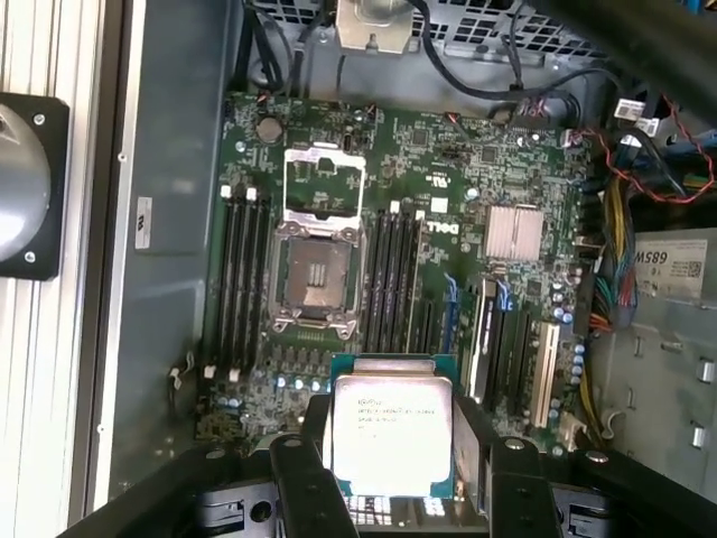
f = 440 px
Prompt: How far is it from the socket seen at (x=316, y=275) over to the surface at (x=667, y=280)?
Response: 0.254 meters.

Prompt: If you stretched a string from the surface at (x=255, y=404) straight to the cpu seen at (x=392, y=430), how long would it be?
Response: 0.247 meters.

Prompt: Which one's nearer, the cpu seen at (x=392, y=430) or the surface at (x=328, y=94)?
Response: The cpu seen at (x=392, y=430).

Prompt: Compared with the surface at (x=583, y=93), is the surface at (x=667, y=280) farther from the camera? Yes or no?
Response: No.

Prompt: Compare the depth of the surface at (x=438, y=481) and the surface at (x=649, y=276). Which is farther?
Response: The surface at (x=649, y=276).

Prompt: Judging from the image, how far is the surface at (x=290, y=362) from the surface at (x=328, y=94)?
Response: 0.229 meters.

Prompt: What's the camera's distance to the socket seen at (x=316, y=275)?
Response: 0.367 meters.

Prompt: Distance of the surface at (x=255, y=404) from the lens?
Response: 0.375 meters.

